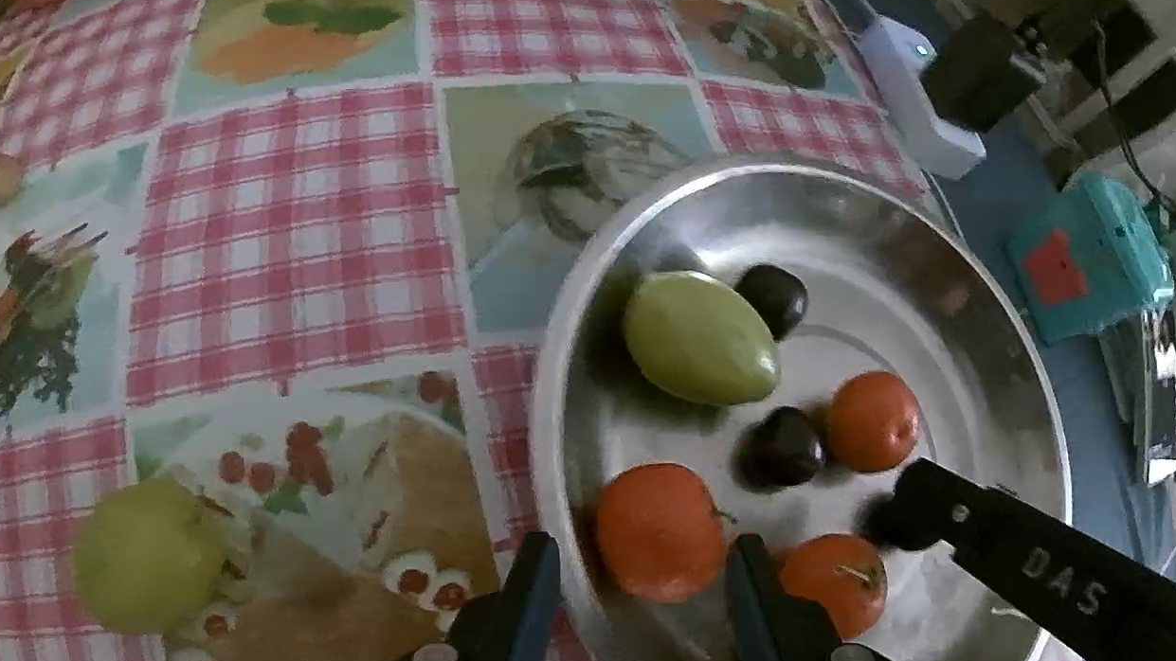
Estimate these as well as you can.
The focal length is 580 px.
### The steel bowl and the green mango: which one is nearer to the camera?
the green mango

### How far does the green apple lie from the point of view of this shot?
approximately 10.2 centimetres

### What's the actual width across the orange?
approximately 3.4 centimetres

